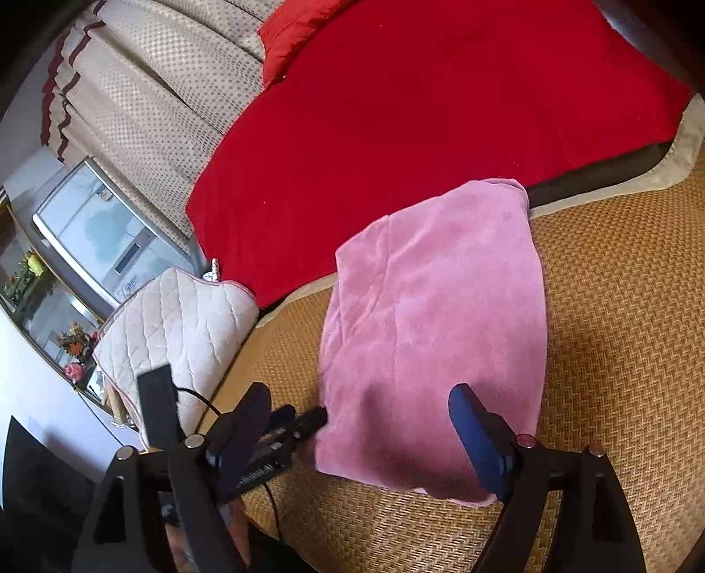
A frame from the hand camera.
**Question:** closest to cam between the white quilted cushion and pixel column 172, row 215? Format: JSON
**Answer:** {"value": "white quilted cushion"}

